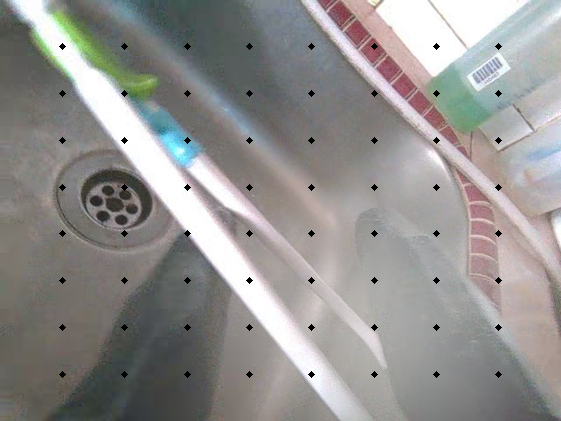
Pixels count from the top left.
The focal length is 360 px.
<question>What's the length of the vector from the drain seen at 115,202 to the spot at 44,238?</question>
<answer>2.3 inches</answer>
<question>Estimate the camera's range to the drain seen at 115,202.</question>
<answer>11.4 inches</answer>
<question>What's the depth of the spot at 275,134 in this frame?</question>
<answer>13.8 inches</answer>
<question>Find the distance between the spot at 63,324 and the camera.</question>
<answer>9.1 inches</answer>
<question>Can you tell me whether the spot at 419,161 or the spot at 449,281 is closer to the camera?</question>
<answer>the spot at 449,281</answer>
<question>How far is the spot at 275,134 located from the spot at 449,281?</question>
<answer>11.9 inches</answer>
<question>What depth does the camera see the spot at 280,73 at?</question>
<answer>12.2 inches</answer>
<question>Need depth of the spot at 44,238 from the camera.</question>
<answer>9.8 inches</answer>
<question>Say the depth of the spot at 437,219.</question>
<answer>10.9 inches</answer>
